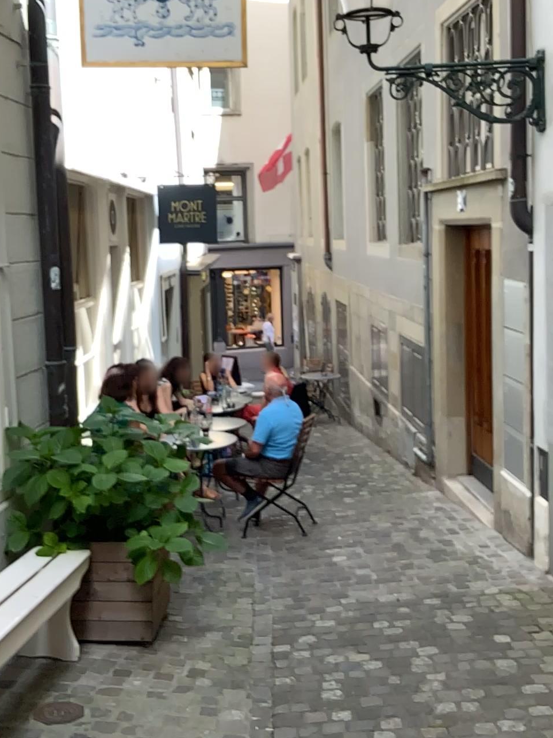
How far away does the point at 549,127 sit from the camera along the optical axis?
15.9 ft

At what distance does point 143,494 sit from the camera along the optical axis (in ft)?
15.1

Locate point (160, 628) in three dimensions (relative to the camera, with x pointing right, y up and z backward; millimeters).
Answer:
(-571, -1279, -4626)

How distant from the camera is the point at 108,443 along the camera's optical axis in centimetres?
458

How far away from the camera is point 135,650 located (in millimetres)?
4400

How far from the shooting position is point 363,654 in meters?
4.31

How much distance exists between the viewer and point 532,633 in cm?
444

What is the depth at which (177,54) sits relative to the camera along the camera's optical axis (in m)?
4.60

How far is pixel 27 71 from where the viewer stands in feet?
16.0

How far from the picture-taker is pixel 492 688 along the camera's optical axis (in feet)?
12.6

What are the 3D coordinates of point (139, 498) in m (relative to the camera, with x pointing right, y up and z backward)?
(-0.69, -0.65, -4.66)
